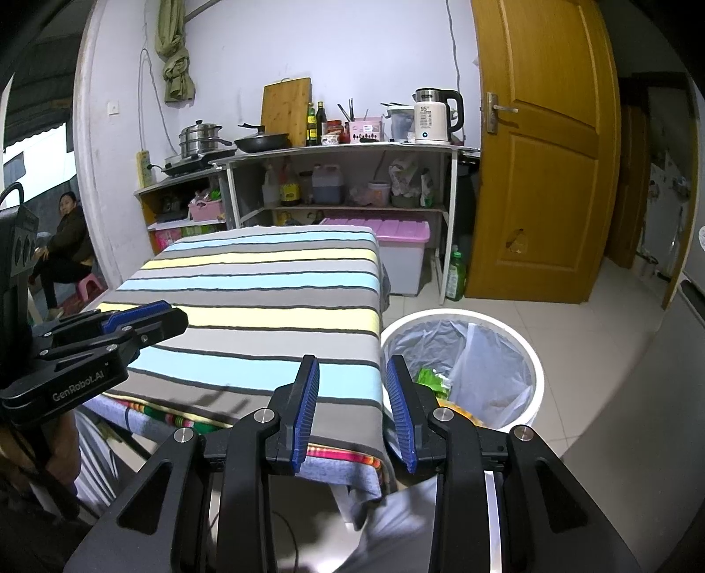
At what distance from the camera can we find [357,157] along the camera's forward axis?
135.0cm

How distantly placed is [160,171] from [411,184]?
1.527m

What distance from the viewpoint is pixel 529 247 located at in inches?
41.91

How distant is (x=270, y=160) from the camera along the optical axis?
4.274 feet

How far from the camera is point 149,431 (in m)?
0.204

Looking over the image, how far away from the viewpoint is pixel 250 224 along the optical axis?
1339mm

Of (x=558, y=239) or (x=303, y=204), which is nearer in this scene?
(x=558, y=239)

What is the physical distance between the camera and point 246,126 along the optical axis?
105.2cm

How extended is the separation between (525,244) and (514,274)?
16.4 cm

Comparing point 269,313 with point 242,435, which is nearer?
point 242,435

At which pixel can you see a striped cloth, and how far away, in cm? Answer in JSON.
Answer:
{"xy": [264, 308], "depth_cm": 37.9}

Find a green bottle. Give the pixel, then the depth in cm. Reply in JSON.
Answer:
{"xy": [456, 273], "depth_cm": 118.0}

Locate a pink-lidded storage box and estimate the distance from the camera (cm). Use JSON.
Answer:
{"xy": [396, 246], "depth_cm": 115.1}

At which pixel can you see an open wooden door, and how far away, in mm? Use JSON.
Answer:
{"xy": [547, 176], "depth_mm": 875}

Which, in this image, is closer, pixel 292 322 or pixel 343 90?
pixel 292 322

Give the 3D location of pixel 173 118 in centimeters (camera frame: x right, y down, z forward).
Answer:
(-122.7, -123.2, 127.9)

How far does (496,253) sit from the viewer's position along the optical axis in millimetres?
1118

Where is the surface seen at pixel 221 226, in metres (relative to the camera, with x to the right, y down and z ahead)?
(-0.673, -0.363, 1.278)

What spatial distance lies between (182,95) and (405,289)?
1930mm

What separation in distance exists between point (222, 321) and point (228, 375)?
0.111m

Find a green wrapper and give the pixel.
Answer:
(434, 380)

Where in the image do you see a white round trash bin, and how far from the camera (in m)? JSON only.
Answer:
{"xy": [538, 366], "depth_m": 0.296}

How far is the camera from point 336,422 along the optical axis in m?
0.221
